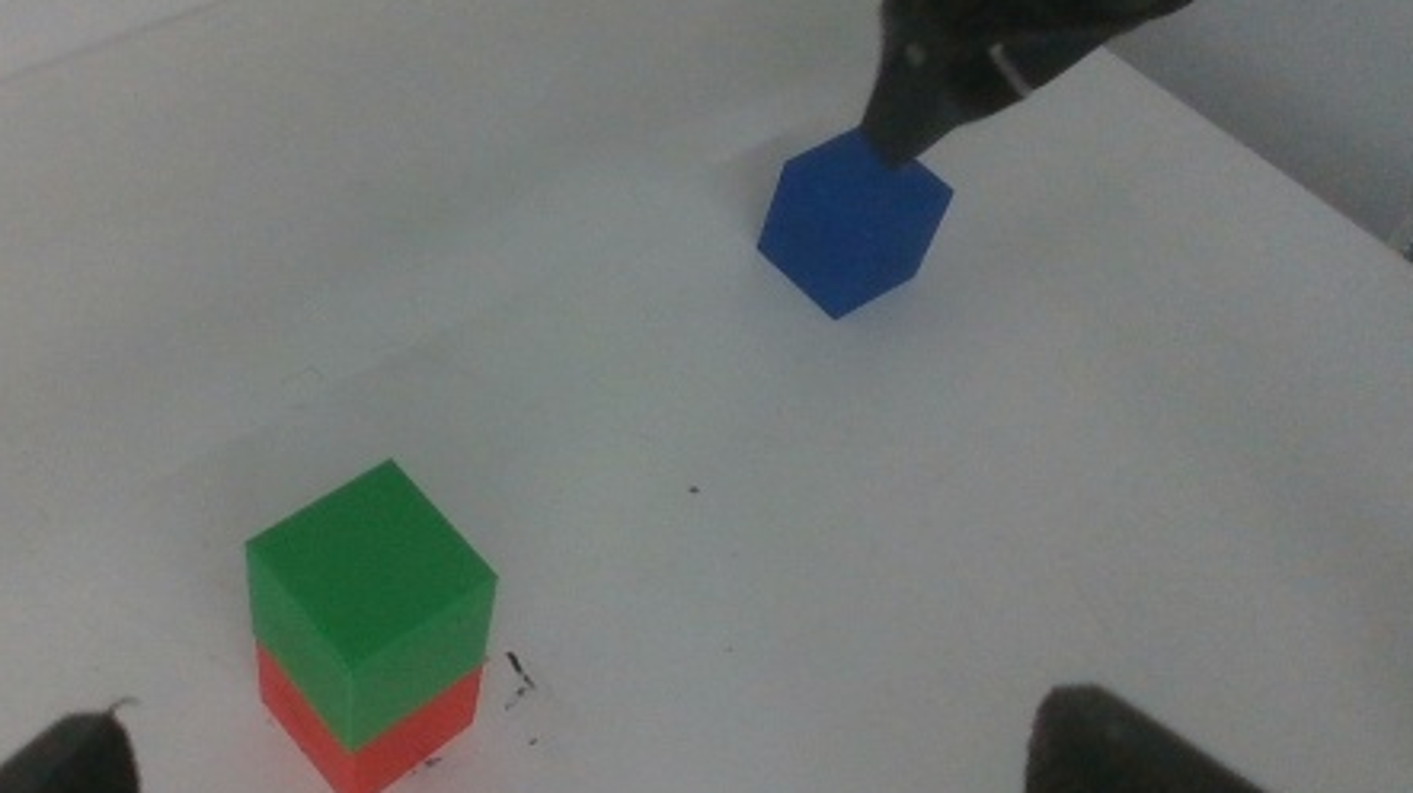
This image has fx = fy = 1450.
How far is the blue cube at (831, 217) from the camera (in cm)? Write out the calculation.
Real span ≈ 6.6 cm
Edges: (778, 191), (918, 261)
Span in pixels = √((918 − 778)² + (261 − 191)²) = 157 px
Distance = focal length × real span / span in pixels = 1450 × 6.6 / 157 = 61.0 cm
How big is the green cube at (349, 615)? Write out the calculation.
Real span ≈ 6.7 cm
Edges: (284, 667), (455, 532)
Span in pixels = √((455 − 284)² + (667 − 532)²) = 218 px
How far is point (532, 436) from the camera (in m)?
0.571
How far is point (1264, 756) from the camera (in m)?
0.518
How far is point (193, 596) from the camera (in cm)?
51.4
